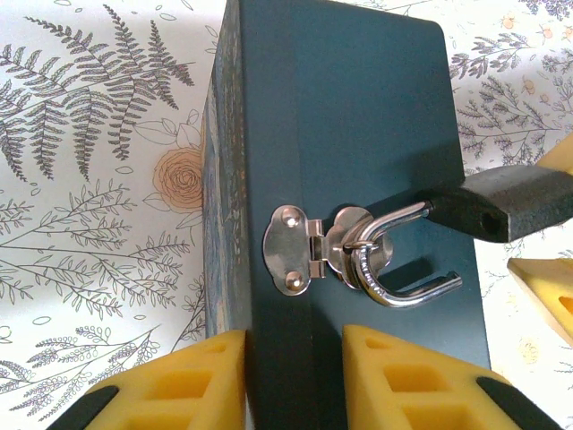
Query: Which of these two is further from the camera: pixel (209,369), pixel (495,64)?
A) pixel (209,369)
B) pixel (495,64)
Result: B) pixel (495,64)
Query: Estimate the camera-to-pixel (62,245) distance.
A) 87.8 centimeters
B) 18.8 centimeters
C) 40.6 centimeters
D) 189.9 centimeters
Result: B) 18.8 centimeters
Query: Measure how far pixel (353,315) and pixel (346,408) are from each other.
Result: 2.4 centimeters
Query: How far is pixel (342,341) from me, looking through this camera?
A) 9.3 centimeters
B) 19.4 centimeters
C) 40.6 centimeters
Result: A) 9.3 centimeters
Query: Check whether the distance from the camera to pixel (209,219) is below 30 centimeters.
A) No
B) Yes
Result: B) Yes
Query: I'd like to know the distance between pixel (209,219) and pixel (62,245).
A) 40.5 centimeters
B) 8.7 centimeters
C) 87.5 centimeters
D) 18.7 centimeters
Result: B) 8.7 centimeters
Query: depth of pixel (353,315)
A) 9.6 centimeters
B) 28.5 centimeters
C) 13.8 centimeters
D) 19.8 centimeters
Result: A) 9.6 centimeters
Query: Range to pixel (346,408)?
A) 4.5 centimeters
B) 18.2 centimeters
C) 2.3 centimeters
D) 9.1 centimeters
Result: D) 9.1 centimeters
